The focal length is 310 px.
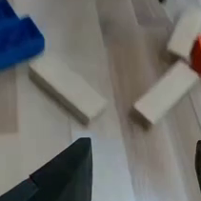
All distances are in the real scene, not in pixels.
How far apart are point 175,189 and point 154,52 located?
0.470ft

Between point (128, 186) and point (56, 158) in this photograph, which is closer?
point (56, 158)

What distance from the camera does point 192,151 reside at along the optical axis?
0.274m

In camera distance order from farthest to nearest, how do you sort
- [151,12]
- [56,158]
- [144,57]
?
[151,12] > [144,57] > [56,158]

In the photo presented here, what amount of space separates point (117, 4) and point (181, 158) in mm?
189

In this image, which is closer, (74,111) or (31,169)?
(31,169)

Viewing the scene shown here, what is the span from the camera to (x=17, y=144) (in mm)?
257

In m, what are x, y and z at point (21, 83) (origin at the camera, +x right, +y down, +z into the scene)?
(-0.071, -0.016, 0.286)

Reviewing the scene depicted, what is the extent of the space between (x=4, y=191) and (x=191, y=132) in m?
0.168

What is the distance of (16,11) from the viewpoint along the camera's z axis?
12.89 inches

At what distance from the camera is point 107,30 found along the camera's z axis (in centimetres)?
33.1

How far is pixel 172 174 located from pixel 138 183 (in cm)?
3.1

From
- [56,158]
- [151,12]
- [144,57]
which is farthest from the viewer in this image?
[151,12]

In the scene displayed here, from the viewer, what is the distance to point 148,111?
10.71 inches

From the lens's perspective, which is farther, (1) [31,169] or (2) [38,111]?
(2) [38,111]

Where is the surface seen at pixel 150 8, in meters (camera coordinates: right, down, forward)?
(0.058, -0.108, 0.358)

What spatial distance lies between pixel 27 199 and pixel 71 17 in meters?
0.290

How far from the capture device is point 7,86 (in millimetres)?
283

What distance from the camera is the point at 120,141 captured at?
0.886 feet

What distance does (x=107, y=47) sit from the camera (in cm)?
32.0

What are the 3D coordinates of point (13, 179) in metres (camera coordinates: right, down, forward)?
(-0.066, 0.061, 0.243)

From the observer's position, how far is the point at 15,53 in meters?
0.281

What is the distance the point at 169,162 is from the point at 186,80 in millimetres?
81
